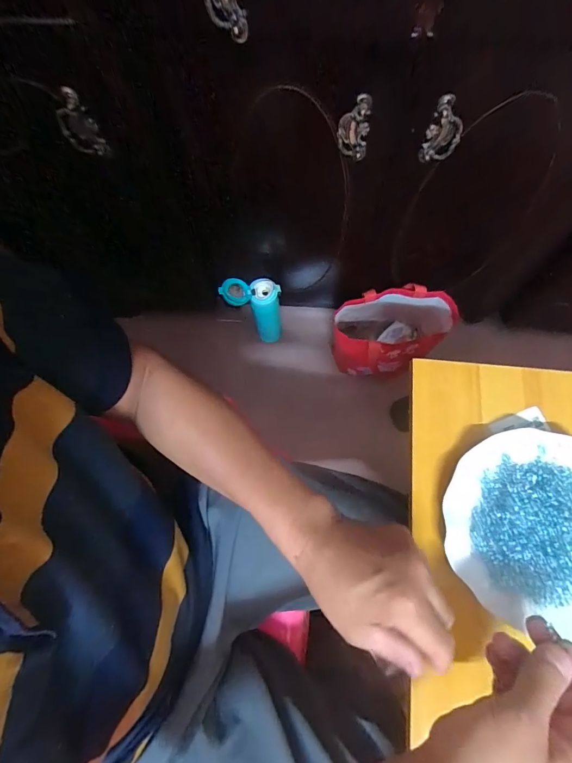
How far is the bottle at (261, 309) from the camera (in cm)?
87.3
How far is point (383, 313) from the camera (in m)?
0.779
